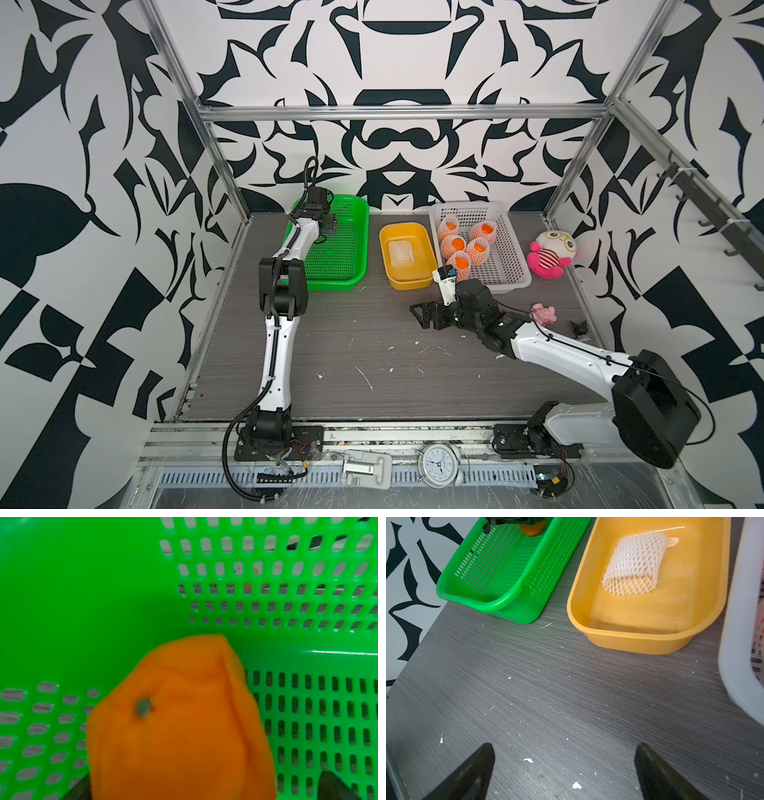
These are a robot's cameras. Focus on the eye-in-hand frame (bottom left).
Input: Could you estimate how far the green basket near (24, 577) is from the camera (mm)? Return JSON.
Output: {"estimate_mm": 79}
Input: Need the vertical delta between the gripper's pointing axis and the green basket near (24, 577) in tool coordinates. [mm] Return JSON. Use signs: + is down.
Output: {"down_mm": -68}
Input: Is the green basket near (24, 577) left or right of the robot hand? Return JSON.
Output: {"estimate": "left"}
